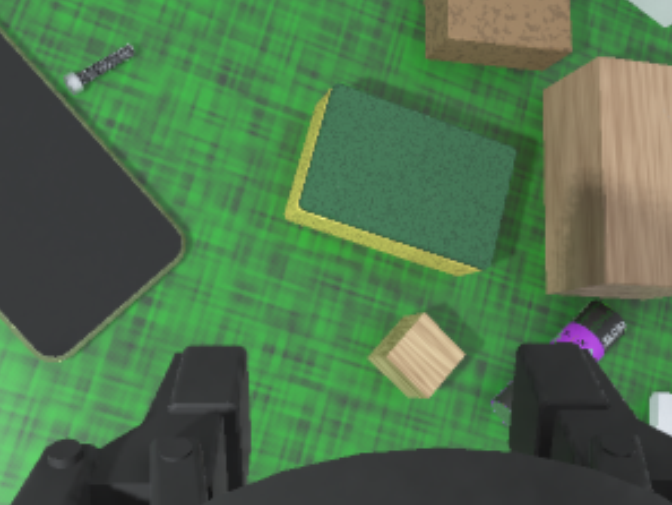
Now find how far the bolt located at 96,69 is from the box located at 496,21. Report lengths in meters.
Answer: About 0.180m
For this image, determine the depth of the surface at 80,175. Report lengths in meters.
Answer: About 0.370m
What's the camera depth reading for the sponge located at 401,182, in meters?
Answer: About 0.383m
